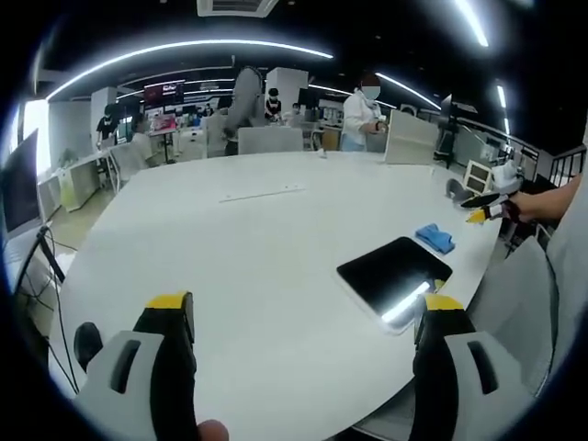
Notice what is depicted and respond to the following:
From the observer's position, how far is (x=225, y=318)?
0.860ft

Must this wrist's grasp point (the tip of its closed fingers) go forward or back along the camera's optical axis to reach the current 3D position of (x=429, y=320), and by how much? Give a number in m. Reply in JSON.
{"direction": "back", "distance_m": 0.050}

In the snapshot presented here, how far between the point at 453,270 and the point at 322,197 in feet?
1.685

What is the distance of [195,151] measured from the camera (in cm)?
177.6

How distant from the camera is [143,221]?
0.500 m

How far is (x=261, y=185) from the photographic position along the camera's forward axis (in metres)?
0.795

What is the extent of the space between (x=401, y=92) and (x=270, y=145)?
4735 millimetres

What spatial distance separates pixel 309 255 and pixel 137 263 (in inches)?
16.50

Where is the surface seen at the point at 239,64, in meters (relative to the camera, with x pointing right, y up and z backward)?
(-1.550, 3.925, -3.555)

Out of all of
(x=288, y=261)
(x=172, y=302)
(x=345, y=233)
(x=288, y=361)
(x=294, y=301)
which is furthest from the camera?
(x=345, y=233)

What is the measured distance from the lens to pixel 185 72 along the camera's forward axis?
3.188 m

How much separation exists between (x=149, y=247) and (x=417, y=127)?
1.760m

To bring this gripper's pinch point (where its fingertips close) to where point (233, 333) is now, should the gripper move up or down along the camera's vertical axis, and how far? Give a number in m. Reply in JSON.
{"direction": "down", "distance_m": 0.116}

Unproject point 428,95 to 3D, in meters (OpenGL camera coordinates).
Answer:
(3.400, 3.341, -3.529)

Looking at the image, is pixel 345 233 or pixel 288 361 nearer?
pixel 288 361

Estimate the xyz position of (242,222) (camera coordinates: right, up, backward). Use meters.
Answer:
(-0.165, -0.006, -0.532)

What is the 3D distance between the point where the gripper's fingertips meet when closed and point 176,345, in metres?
0.083

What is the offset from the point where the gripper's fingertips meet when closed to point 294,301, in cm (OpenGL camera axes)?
(-0.8, -8.4, -18.0)

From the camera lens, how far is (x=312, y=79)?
3.942 m

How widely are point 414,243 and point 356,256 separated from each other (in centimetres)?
20.1

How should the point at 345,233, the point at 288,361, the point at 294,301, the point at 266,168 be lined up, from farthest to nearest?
the point at 266,168 > the point at 345,233 > the point at 294,301 > the point at 288,361

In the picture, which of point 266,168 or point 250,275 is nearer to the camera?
point 250,275

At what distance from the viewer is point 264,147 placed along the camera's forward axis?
4.745 ft

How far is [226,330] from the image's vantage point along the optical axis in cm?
24.3

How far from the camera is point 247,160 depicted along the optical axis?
1142mm

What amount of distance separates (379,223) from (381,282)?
26.6 cm

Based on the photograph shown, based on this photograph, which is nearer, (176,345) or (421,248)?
(176,345)
